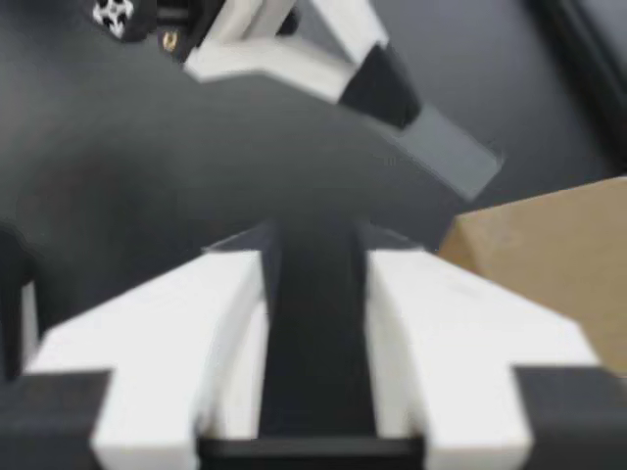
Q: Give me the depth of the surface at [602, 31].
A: 44.1 cm
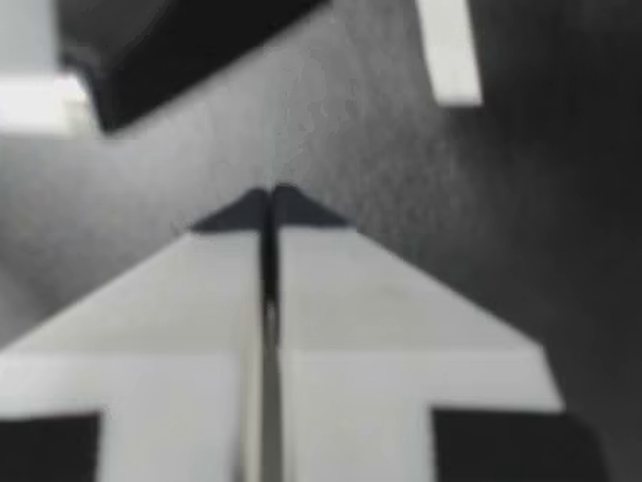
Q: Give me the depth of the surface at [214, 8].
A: 12.4 cm
